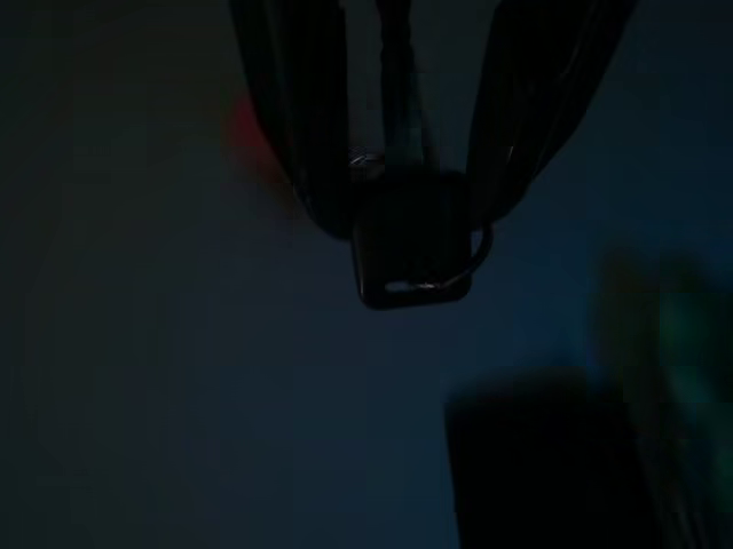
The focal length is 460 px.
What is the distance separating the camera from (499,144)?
8.1 cm

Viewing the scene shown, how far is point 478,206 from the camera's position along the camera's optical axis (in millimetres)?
93

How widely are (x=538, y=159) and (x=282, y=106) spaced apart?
44 mm

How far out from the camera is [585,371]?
221mm

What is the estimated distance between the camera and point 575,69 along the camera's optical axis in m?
0.065

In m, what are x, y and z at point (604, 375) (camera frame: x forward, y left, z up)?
(0.221, -0.116, -0.046)

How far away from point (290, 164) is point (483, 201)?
1.53 inches

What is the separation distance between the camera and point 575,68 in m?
0.065

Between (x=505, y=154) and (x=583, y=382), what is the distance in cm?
17.6

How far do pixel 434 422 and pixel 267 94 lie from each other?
170mm

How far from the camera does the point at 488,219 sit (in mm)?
93

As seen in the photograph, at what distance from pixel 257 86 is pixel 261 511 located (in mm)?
173

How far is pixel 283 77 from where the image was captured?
67 millimetres

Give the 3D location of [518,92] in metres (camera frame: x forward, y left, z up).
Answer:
(0.072, -0.024, 0.030)

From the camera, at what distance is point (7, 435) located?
0.605 feet

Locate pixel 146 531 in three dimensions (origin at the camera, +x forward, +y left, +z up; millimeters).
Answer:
(181, 90, -101)

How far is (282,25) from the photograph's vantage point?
0.061 meters
